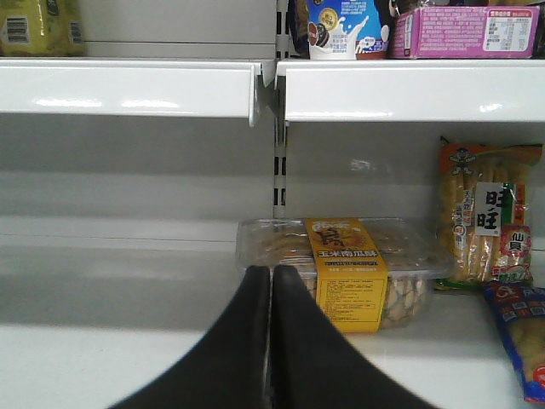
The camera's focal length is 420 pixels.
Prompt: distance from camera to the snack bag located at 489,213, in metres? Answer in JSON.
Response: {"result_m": 0.552}

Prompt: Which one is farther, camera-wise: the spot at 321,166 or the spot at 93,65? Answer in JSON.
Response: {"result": "spot at 321,166"}

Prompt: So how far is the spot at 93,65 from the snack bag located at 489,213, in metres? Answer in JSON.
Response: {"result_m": 0.501}

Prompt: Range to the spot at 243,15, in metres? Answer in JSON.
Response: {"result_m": 0.569}

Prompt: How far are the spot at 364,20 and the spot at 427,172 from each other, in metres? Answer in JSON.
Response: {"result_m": 0.335}

